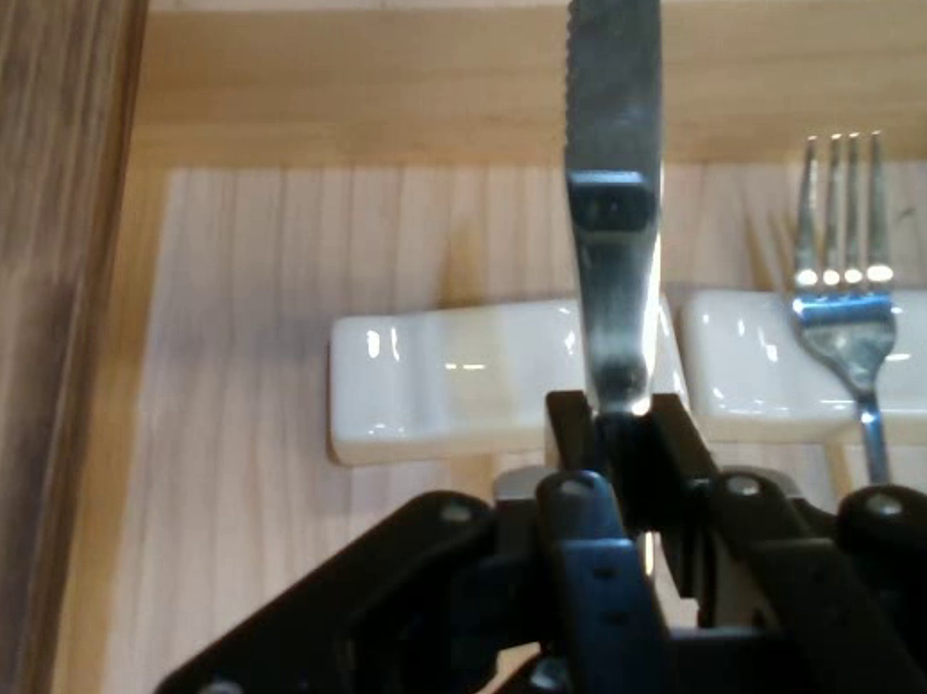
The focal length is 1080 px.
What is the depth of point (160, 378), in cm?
34.6
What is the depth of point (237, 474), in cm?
33.3
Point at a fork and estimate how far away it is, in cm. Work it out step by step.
Pixel: (841, 299)
Edge pixels: (794, 313), (892, 307)
Size in the image = √((892 − 794)² + (313 − 307)²) = 98 px
Actual size ≈ 2.7 cm
Distance from the camera = focal length × actual size ÷ size in the image = 1080 × 2.7 ÷ 98 = 29.8 cm
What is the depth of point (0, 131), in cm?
25.7
